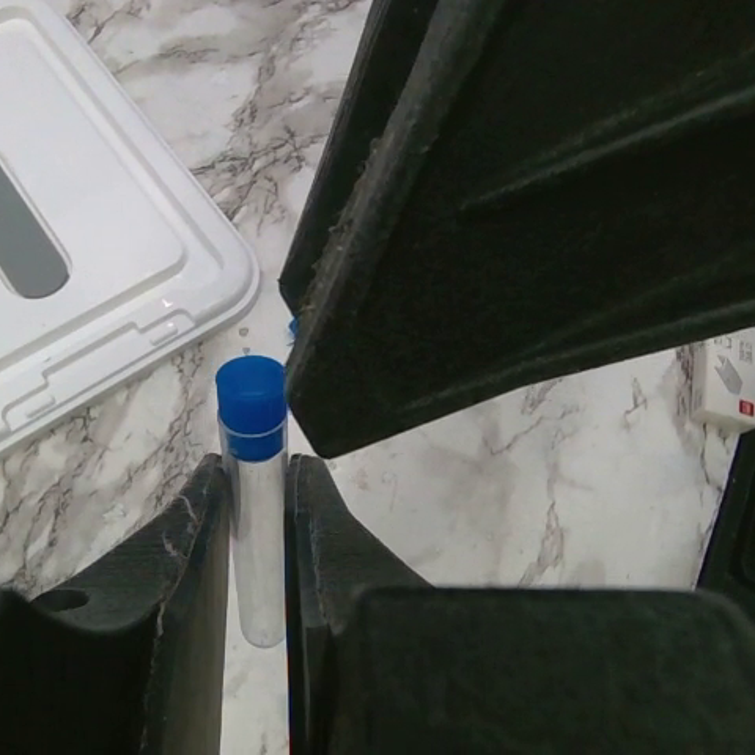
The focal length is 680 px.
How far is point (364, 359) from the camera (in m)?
0.086
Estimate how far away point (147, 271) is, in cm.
37.6
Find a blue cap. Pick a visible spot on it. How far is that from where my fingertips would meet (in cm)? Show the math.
Where the fingertips would meet: pixel (265, 472), depth ≈ 14.9 cm
Blue cap: pixel (252, 414), depth ≈ 11.6 cm
Ahead = object depth - fingertip depth = 11.6 - 14.9 = -3.3 cm
Right of the fingertips ≈ -0.1 cm
Down from the fingertips ≈ -1.4 cm
Total distance = √(ahead² + right² + down²) = √((-3.3)² + (-0.1)² + (-1.4)²) = 3.6 cm
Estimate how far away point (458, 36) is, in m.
0.066
